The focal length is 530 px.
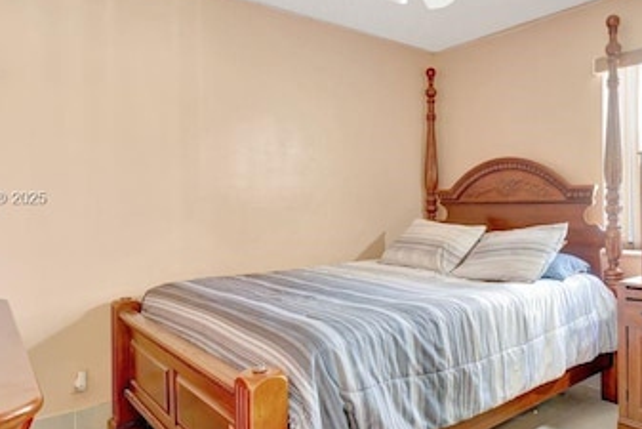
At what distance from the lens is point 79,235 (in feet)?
10.1

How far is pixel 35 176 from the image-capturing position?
116 inches

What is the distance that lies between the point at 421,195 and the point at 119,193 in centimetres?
237

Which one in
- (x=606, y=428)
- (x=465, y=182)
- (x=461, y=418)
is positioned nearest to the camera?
(x=461, y=418)

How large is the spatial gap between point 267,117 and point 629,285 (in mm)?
2479

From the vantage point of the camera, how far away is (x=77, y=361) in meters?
3.09

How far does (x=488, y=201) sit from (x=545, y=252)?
1023mm

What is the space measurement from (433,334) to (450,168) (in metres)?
2.48

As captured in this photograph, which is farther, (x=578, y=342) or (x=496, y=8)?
(x=496, y=8)

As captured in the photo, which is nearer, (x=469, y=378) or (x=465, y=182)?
(x=469, y=378)

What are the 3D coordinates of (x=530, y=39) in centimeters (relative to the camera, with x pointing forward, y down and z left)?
(359, -128, -154)

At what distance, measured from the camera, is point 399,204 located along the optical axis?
14.2ft

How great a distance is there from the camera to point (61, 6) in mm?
2997

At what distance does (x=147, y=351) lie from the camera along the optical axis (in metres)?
2.67

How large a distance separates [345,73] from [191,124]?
1.26 meters

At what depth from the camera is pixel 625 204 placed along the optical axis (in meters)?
3.04

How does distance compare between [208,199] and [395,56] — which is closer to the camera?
[208,199]

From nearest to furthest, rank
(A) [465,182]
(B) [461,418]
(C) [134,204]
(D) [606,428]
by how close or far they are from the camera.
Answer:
(B) [461,418]
(D) [606,428]
(C) [134,204]
(A) [465,182]

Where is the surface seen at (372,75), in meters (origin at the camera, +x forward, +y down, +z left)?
(4.14, -1.11, -0.44)

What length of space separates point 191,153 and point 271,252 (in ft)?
2.75

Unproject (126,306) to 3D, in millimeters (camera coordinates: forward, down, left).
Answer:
(3003, 472, 971)

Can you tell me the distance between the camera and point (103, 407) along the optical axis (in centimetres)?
313

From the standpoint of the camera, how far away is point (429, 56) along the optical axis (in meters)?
4.46
